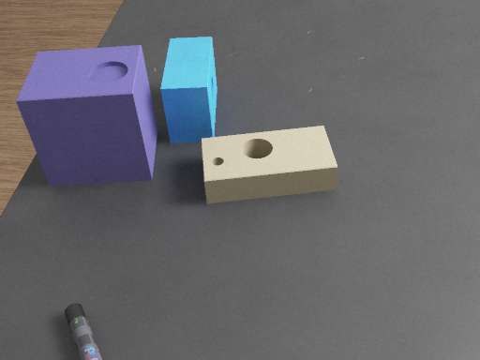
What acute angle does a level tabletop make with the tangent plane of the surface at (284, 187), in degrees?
90

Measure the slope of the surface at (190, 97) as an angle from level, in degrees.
90

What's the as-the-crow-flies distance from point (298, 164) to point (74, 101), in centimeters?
13.9

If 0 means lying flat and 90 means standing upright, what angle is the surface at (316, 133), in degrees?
0

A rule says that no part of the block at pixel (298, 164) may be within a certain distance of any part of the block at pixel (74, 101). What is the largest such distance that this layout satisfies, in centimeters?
3.4

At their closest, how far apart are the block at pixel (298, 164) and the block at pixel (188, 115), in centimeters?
1.9

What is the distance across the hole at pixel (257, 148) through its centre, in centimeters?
2.0

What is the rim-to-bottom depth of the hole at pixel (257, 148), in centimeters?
1.5

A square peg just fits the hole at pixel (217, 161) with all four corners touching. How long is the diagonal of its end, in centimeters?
0.8

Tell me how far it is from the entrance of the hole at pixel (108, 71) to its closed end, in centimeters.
0.3

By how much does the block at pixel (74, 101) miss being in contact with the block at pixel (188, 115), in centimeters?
1.0

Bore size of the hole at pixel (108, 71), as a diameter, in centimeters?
2.4

